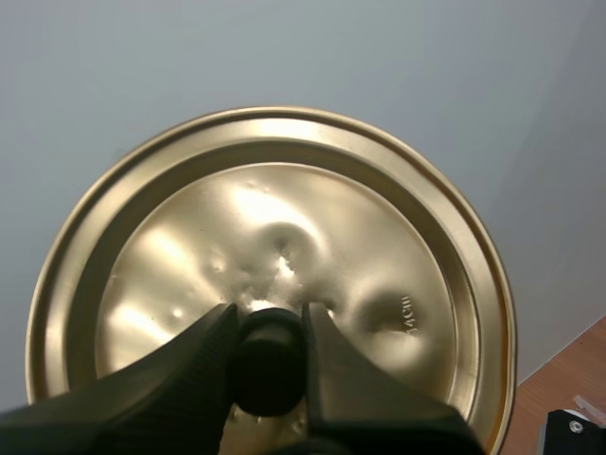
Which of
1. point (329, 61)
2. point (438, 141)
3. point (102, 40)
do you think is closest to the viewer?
point (102, 40)

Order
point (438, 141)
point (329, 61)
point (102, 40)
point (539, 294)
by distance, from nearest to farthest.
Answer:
point (102, 40) < point (329, 61) < point (438, 141) < point (539, 294)

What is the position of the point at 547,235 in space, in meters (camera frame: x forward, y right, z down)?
(0.473, 0.309, 0.014)

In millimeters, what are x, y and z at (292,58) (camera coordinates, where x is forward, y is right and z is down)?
(303, -14, -138)

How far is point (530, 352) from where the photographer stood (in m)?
0.553

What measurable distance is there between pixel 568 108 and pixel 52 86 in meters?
0.504

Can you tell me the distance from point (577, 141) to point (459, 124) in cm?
18.1

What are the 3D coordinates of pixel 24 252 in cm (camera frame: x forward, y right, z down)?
(29.6, -23.2, 2.3)

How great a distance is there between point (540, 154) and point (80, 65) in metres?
0.461

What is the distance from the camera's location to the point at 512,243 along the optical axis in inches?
17.88

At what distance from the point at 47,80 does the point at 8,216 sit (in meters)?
0.111

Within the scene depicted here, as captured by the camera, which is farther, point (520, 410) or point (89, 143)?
point (520, 410)

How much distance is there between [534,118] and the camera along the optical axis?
1.316ft

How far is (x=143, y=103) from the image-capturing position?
28.6 cm

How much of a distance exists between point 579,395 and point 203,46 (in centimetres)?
64.6

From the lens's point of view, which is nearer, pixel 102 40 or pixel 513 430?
pixel 102 40

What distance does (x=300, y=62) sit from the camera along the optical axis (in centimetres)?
30.4

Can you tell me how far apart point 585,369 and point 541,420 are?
0.344ft

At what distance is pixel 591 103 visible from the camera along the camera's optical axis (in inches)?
16.70

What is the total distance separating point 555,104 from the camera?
40.5 centimetres

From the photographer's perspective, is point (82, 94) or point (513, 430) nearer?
point (82, 94)

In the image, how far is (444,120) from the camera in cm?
36.1

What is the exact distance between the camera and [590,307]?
1.866 feet
